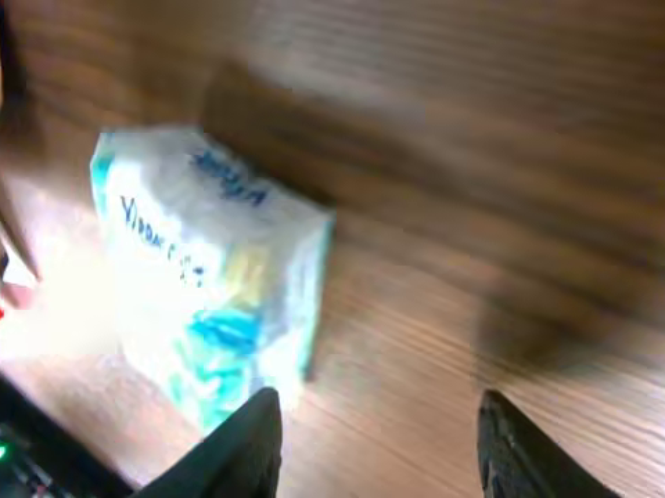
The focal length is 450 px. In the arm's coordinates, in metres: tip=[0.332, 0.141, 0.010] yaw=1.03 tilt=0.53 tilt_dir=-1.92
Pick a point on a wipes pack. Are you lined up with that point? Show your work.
Wipes pack: pixel (216, 237)
Spot straight below the gripper: (418, 352)
Offset right in the picture ≈ -0.032 m
Offset up in the picture ≈ 0.036 m
Picture right, in the arm's axes = (cos(yaw), sin(yaw)) = (cos(1.03), sin(1.03)) = (0.515, 0.857)
Picture up, in the arm's axes = (-sin(yaw), cos(yaw)) = (-0.857, 0.515)
Move = offset right × picture right + offset up × picture up = -0.032 × (0.515, 0.857) + 0.036 × (-0.857, 0.515) = (-0.047, -0.009) m
Goal = tip + move = (0.332, 0.141) + (-0.047, -0.009) = (0.285, 0.132) m
Distance to move = √((-0.047)² + (-0.009)²) = 0.048 m
Lined up (within 0.02 m)? 0.048 ≥ 0.02, so no
